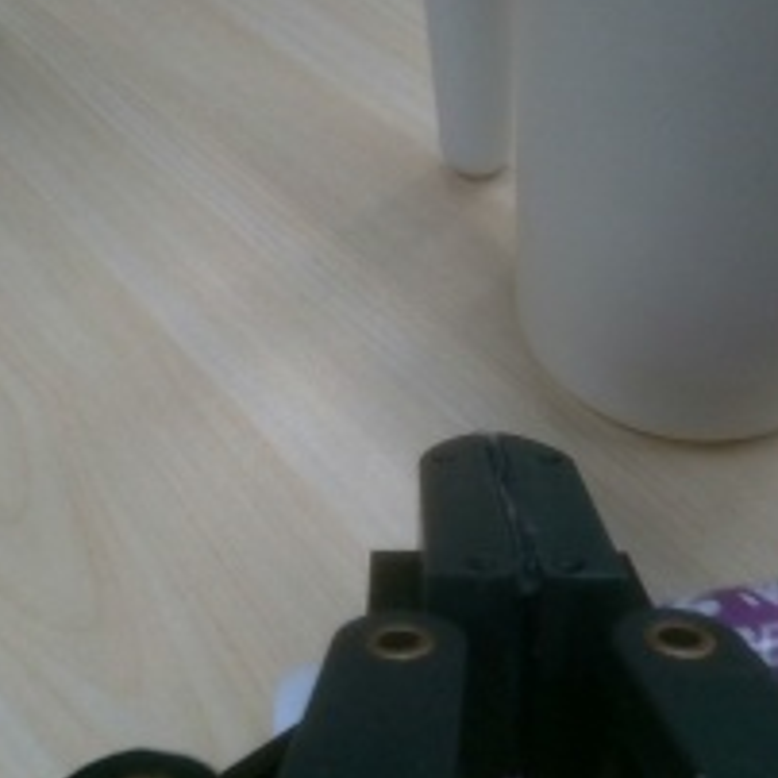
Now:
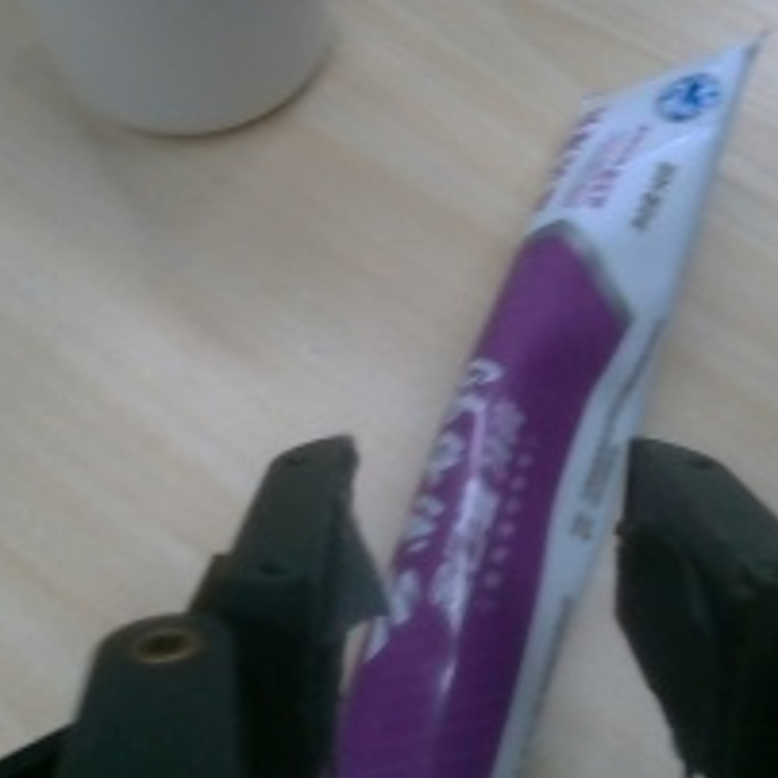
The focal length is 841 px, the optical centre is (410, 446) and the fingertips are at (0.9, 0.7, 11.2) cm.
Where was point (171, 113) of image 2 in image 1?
[643, 414]
